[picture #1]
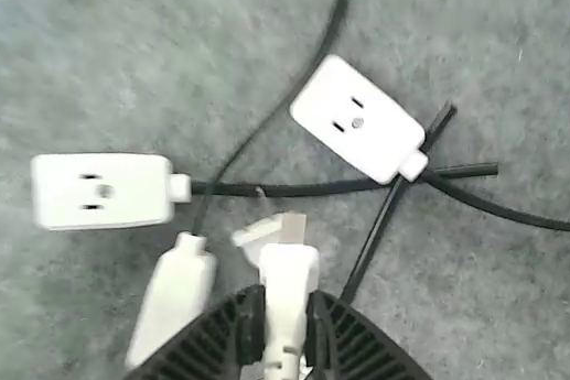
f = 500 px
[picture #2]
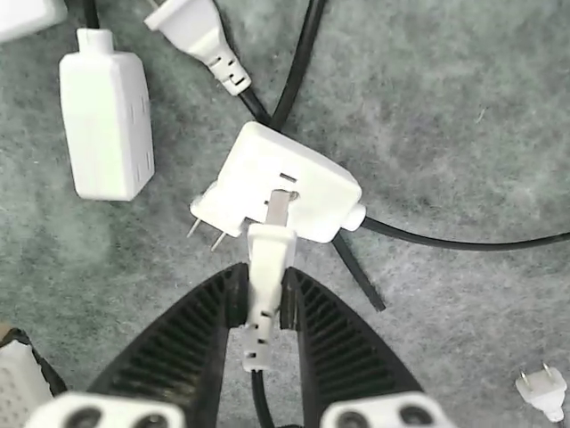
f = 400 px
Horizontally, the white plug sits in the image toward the left.
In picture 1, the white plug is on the left.
